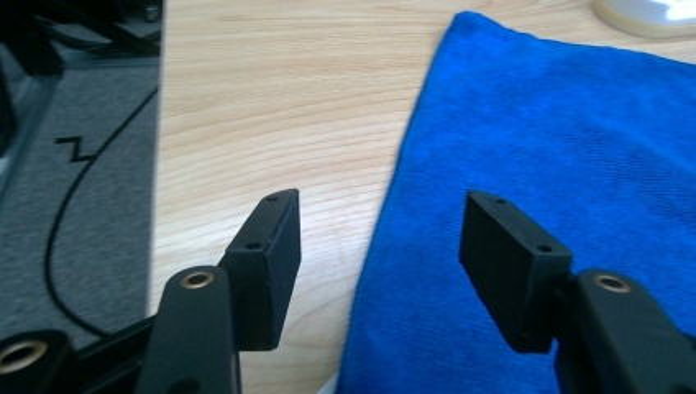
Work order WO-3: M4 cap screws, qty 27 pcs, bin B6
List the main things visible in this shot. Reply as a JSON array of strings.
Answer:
["blue cloth", "light wood tabletop", "black gripper fingers", "black cable", "grey carpet", "pale rounded object at the top right edge"]
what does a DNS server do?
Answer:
A DNS server translates domain names into IP addresses.
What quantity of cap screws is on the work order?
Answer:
The work order lists 27 pcs of M4 cap screws.
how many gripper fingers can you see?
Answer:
Two gripper fingers
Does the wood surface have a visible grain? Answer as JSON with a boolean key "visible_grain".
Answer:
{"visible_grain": true}
I need to know: is point (247, 324) over 3.6 cm from the camera? (Y/N)
Answer:
Y
